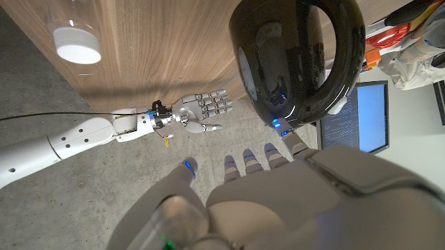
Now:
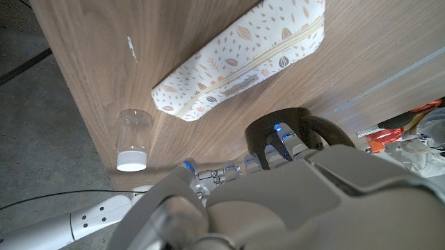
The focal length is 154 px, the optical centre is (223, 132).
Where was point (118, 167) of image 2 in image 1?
[60, 53]
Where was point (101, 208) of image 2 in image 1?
[81, 130]
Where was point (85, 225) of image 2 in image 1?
[68, 145]
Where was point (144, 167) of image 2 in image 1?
[98, 56]
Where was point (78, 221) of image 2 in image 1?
[58, 142]
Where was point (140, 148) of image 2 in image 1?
[84, 26]
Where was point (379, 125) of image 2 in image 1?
[385, 20]
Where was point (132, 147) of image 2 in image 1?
[71, 23]
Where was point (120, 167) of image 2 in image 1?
[62, 49]
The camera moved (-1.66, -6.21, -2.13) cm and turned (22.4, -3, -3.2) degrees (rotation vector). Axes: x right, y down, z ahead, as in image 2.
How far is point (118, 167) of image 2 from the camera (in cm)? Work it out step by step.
Same point in image 1: (60, 53)
Lens distortion: small, but non-square pixels can throw off triangulation
Depth ~ 21.6 cm
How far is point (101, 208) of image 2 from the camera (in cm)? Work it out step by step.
Same point in image 1: (81, 130)
Lens distortion: small, but non-square pixels can throw off triangulation
Depth ~ 41.4 cm
